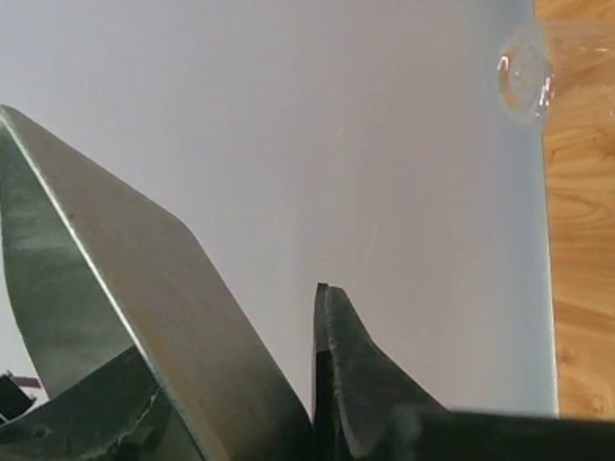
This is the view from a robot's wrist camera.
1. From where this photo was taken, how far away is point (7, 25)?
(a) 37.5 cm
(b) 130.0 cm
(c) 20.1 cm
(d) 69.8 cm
(d)
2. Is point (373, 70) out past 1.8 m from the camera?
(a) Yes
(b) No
(b)
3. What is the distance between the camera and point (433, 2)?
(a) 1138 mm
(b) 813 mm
(b)
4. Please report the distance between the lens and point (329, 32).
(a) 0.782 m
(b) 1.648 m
(a)
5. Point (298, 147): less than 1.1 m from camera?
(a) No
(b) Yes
(b)
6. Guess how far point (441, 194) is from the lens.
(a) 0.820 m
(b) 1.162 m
(a)
